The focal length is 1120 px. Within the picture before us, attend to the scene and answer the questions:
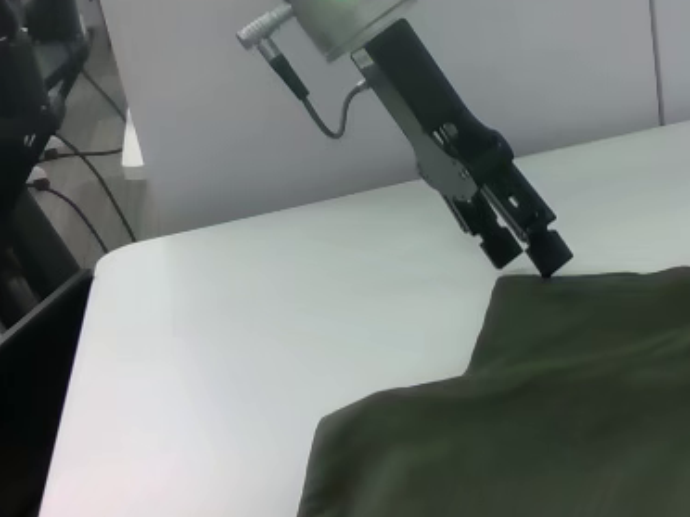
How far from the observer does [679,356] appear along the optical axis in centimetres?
51.0

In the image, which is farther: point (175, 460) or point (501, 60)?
point (501, 60)

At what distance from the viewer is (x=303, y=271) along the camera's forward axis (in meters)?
0.719

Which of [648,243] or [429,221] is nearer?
[648,243]

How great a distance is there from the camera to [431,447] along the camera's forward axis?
0.480 m

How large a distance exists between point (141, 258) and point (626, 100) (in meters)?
0.388

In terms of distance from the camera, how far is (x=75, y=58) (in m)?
1.910

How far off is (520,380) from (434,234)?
0.234 m

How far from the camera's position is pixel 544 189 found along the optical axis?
0.762 metres

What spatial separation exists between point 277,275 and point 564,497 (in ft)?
1.069

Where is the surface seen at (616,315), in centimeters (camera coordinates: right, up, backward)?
(13.9, -3.0, -57.0)

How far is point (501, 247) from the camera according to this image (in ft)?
2.105

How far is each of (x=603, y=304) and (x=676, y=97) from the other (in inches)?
13.54

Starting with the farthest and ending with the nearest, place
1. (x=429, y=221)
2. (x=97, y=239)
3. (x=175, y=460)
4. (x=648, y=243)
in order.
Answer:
(x=97, y=239)
(x=429, y=221)
(x=648, y=243)
(x=175, y=460)

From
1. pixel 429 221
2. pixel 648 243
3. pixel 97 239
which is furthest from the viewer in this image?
pixel 97 239

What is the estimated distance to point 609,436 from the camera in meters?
0.463

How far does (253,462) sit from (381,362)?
9.5 cm

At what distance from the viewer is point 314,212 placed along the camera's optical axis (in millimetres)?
819

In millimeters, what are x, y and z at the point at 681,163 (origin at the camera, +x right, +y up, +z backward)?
(231, 65, -756)

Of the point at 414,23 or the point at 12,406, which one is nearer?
the point at 12,406

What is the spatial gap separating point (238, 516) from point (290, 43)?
1.424 ft

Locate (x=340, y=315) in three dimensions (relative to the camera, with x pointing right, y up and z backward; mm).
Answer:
(-3, -33, -647)

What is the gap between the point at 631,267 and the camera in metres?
0.624
